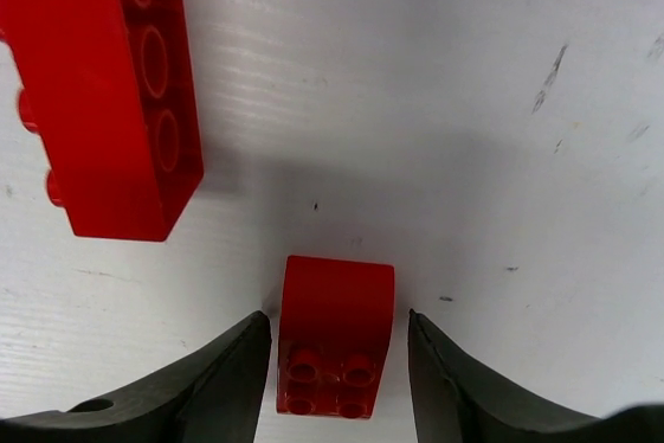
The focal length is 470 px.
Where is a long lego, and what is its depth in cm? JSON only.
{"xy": [98, 98], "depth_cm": 7.9}
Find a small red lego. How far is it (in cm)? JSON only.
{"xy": [335, 323], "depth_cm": 12.9}
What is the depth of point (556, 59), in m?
0.104
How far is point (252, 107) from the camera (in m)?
0.109
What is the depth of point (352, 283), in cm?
13.2
